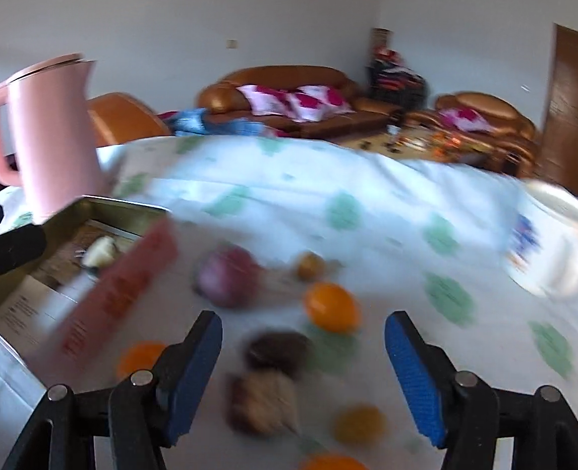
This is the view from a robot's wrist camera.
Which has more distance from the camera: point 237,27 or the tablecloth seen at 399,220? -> point 237,27
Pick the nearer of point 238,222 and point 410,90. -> point 238,222
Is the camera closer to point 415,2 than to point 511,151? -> no
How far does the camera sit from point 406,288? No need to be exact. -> roughly 0.3m
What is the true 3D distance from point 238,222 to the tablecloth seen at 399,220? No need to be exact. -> roughly 0.2m
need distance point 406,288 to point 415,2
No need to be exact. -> roughly 4.7m
